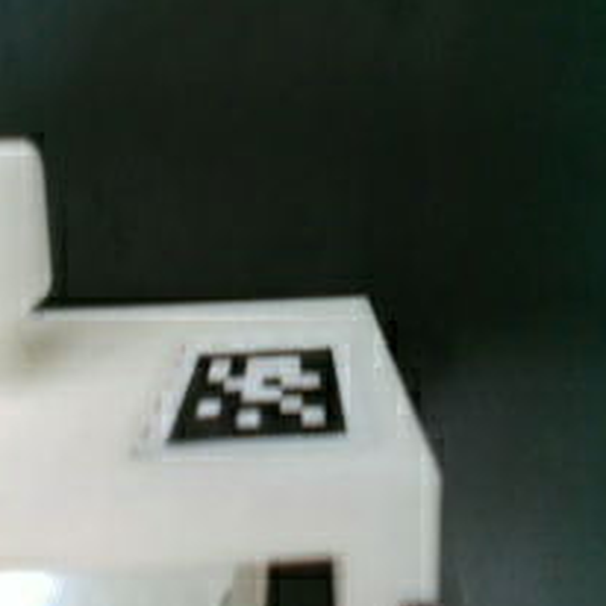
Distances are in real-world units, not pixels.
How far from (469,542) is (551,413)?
0.02m

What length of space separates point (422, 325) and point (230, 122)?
0.146ft

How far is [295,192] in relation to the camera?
0.09 meters

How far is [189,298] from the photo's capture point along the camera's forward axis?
93mm

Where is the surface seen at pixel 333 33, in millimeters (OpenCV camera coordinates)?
(6, -28, 87)

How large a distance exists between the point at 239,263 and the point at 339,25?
0.03 meters

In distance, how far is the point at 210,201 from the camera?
0.09m

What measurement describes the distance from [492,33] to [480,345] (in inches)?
1.36

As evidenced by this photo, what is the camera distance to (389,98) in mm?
89

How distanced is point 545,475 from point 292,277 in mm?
59

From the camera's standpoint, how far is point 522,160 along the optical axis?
0.09 meters

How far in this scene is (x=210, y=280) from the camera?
93 millimetres

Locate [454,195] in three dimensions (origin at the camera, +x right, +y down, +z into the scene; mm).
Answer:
(30, -12, 91)

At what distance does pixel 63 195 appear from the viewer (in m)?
0.09

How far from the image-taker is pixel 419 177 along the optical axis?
0.09 m

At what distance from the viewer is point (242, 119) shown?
0.291 ft

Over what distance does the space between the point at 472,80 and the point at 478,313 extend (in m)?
0.03

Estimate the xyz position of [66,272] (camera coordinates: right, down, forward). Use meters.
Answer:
(-0.047, -0.003, 0.092)
